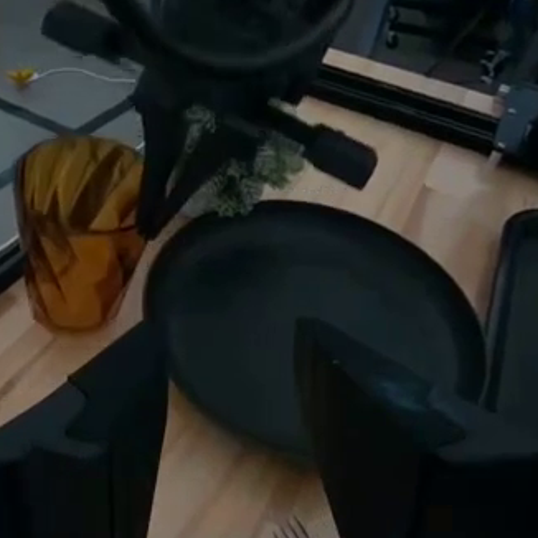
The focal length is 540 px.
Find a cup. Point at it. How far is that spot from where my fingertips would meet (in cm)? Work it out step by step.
Where the fingertips would meet: pixel (241, 345), depth ≈ 11.0 cm
Cup: pixel (76, 187), depth ≈ 31.8 cm
Forward = object depth − fingertip depth = 31.8 − 11.0 = 20.8 cm
Right of the fingertips ≈ -7.9 cm
Down from the fingertips ≈ -5.8 cm
Straight-line distance = √(forward² + right² + down²) = √(20.8² + (-7.9)² + (-5.8)²) = 23.0 cm
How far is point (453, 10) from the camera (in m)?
3.104
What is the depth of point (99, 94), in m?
2.409
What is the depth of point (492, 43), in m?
3.087
